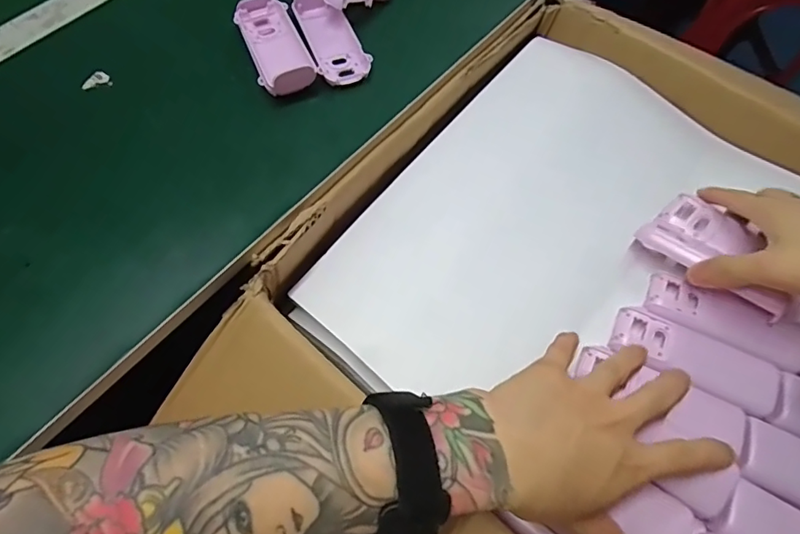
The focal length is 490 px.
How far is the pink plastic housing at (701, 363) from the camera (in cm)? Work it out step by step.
Edge pixels: (614, 321), (778, 397)
Actual size: about 13.5 cm
Size in pixels = sqrt((778 - 614)^2 + (397 - 321)^2) = 181 px
Depth = focal length * actual size / size in pixels = 490 * 13.5 / 181 = 36.5 cm
